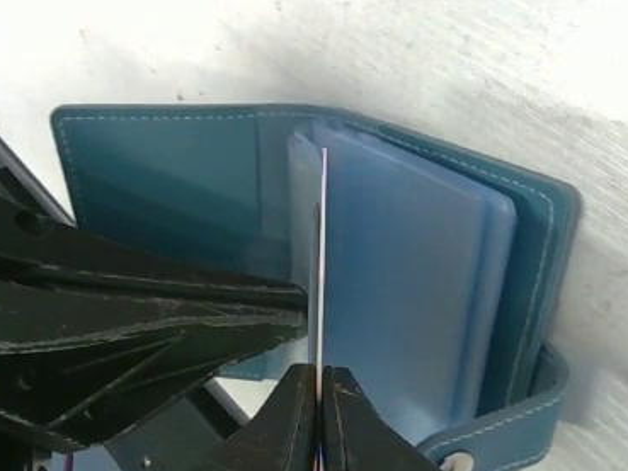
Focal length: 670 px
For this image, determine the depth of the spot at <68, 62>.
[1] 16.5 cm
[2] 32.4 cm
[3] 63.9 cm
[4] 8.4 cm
[2] 32.4 cm
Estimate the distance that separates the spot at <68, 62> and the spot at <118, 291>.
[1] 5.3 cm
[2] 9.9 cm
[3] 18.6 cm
[3] 18.6 cm
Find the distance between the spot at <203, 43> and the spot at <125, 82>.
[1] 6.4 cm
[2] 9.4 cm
[1] 6.4 cm
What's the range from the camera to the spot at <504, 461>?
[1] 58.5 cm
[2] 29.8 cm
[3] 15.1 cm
[3] 15.1 cm
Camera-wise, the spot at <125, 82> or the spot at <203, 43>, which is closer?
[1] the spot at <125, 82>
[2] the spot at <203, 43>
[2] the spot at <203, 43>
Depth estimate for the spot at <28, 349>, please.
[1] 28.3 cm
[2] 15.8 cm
[2] 15.8 cm
